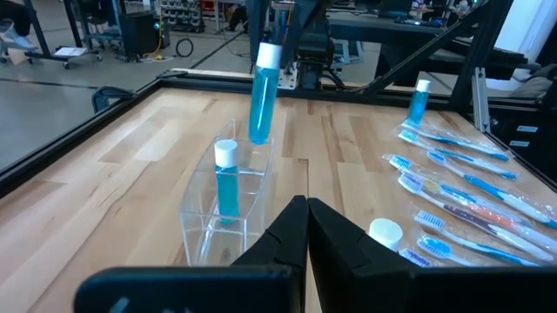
> Coming at the white-capped blue bottle at (267, 65) from the same side as the cap at (385, 230): is that the right or left in the camera image?
right
> If the cap at (385, 230) were slid straight up to the top edge of the photo, would it still be in the left half?
no
